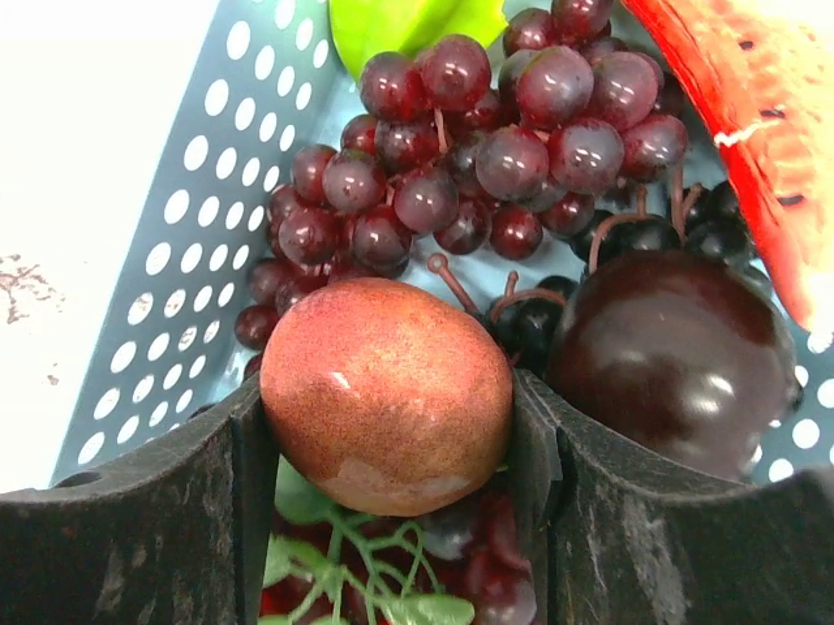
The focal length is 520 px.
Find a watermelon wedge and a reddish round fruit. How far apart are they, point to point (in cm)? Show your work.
Watermelon wedge: pixel (751, 64), depth ≈ 13.1 cm
Reddish round fruit: pixel (516, 235), depth ≈ 16.1 cm
Gap across the image ≈ 6.8 cm
Depth gap = 16.1 − 13.1 = 3.0 cm
Straight-line distance = √(gap across the image² + depth gap²) = √(6.8² + 3.0²) = 7.4 cm
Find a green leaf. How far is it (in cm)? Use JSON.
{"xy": [369, 26], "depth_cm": 15.2}
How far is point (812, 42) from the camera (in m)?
0.132
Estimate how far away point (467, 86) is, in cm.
12.9
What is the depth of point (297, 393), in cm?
11.0
